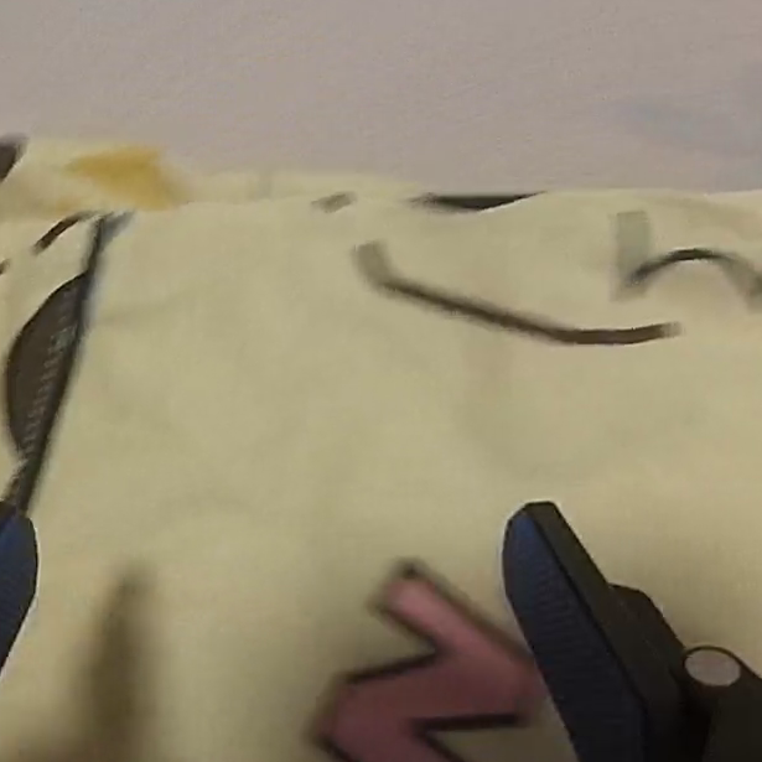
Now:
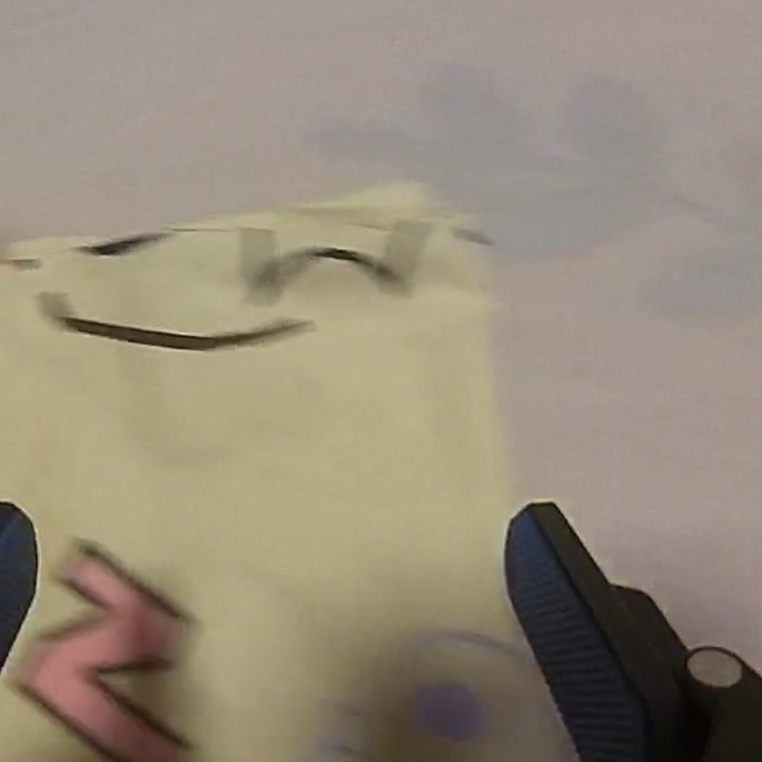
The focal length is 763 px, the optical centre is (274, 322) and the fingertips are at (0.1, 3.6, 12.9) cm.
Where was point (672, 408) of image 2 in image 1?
out of view
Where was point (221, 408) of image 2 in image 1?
[581, 415]
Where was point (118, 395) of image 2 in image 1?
[455, 382]
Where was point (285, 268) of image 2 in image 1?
[657, 263]
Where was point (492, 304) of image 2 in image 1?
out of view
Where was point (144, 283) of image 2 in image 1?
[492, 252]
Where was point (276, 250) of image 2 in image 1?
[654, 242]
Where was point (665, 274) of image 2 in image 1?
out of view
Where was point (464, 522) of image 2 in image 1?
out of view
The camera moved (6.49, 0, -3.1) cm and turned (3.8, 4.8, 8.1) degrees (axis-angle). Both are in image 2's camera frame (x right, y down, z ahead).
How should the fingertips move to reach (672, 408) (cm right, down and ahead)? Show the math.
In image 1: out of view, so can't triangulate
Depth ≈ 14.9 cm
Right of the camera ≈ 8.7 cm
Down from the camera ≈ 1.9 cm
From the fingertips = (right, down, depth) - fingertips = (8.7, 1.9, 14.9) - (0.1, 3.6, 12.9) = (8.6, -1.7, 2.0) cm
Is that point where the fingertips would close? no
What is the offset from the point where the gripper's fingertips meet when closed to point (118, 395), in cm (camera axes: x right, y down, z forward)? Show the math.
In image 1: (455, 382)
Lens distortion: small
Without the rotation = (455, 382) rotated by (-3.8, -4.8, -8.1) degrees = (400, 410)
Shift in x = 400 - 118 = 282 px
Pixels from centre = 400 - 274 = 126 px
Depth = (focal length * move right - pixels from centre * move ahead) / shift = (763 * 6.49 - 126 * (-3.1)) / 282 = (4951.87 - (-390.6)) / 282 = 5342.47 / 282 = 18.9 cm
Right of the camera = (x - centre x) * depth / focal length = (118 - 274) * 18.9 / 763 = -3.9 cm
Down from the camera = (y - centre y) * depth / focal length = (395 - 322) * 18.9 / 763 = 1.8 cm
From the fingertips = (right, down, depth) - fingertips = (-3.9, 1.8, 18.9) - (0.1, 3.6, 12.9) = (-4.0, -1.8, 6.0) cm
Is that point where the fingertips would close? no
